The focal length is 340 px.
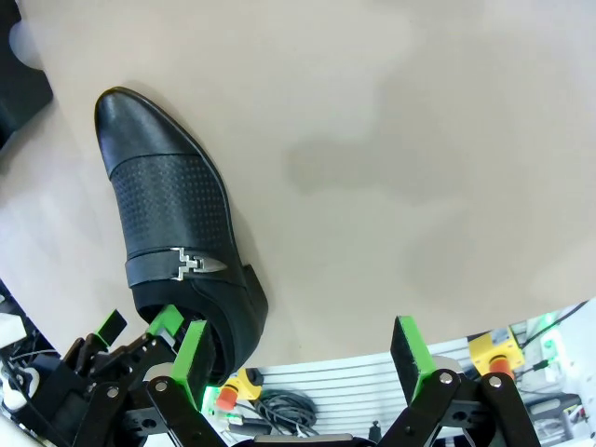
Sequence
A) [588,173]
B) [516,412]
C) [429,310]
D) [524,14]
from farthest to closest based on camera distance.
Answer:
[429,310] → [588,173] → [524,14] → [516,412]

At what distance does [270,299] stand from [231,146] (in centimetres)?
16.2

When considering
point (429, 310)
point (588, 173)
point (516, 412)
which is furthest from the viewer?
point (429, 310)

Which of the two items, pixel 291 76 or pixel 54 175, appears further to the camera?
pixel 54 175

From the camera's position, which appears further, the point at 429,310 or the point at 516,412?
the point at 429,310

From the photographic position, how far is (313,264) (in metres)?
0.31

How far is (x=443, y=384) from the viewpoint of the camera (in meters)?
0.09

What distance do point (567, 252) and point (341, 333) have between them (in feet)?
0.81

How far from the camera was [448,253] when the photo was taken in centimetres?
27.4

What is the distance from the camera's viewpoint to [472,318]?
1.000 feet

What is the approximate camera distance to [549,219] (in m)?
0.23

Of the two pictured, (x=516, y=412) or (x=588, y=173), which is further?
(x=588, y=173)

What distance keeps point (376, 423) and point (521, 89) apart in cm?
65.5

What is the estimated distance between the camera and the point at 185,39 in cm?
22.6

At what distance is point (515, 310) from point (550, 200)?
0.12 metres

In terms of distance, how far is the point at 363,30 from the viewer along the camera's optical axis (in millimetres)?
200

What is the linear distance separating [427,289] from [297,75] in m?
0.22

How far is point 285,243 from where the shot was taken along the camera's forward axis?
304 millimetres

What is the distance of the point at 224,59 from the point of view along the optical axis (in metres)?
0.23

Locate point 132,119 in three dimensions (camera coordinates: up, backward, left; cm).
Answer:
(8.7, -23.4, 12.9)

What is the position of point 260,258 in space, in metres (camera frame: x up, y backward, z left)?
(-0.026, -0.319, 0.036)

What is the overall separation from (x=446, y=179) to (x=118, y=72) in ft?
0.96

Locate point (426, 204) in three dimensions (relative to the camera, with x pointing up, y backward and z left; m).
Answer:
(0.021, -0.256, -0.103)
